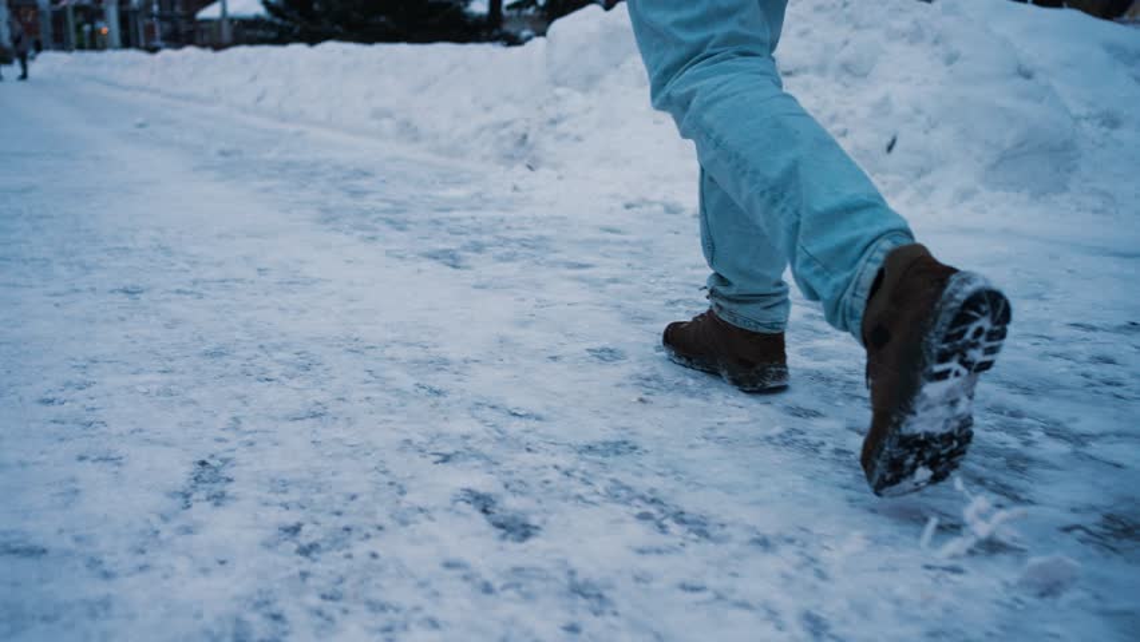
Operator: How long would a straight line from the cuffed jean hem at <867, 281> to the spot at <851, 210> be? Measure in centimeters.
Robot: 9.4
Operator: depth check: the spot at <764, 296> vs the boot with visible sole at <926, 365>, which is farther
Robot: spot at <764, 296>
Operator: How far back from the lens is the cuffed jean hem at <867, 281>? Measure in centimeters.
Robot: 124.4
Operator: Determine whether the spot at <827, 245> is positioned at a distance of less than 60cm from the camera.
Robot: no
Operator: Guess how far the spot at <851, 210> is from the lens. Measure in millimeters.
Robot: 1275
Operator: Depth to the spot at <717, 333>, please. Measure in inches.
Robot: 69.6
